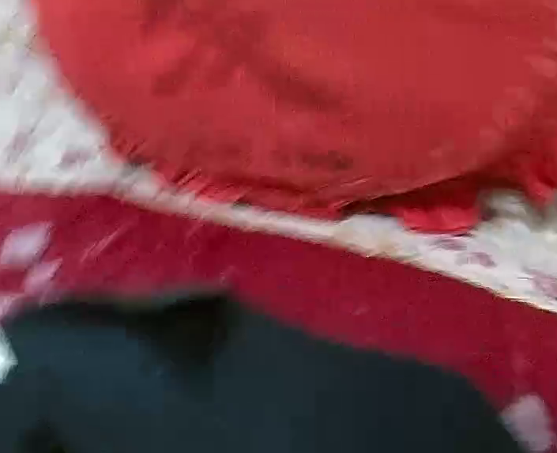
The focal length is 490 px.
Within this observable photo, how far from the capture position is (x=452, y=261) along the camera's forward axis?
258mm

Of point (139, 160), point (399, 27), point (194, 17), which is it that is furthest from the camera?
point (139, 160)

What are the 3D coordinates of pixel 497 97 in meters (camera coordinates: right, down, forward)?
(0.116, -0.076, 0.237)

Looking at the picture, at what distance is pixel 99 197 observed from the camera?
275 millimetres

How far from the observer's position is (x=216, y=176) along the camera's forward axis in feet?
1.08

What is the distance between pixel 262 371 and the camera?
0.14m

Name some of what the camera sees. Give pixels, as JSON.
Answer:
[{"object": "pants", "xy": [229, 421]}]

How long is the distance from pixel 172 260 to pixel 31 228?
9.9 centimetres

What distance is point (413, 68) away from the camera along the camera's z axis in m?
0.24

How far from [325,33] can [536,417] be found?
201 millimetres

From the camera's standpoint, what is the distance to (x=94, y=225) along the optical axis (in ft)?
0.82

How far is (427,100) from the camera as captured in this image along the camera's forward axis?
24.9cm

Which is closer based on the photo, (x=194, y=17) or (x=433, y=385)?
(x=433, y=385)

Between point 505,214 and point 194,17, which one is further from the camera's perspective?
point 505,214

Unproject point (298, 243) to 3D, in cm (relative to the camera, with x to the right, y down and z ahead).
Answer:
(0.9, 0.7, 22.4)

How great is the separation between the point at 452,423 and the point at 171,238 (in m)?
0.15

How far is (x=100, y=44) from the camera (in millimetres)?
297
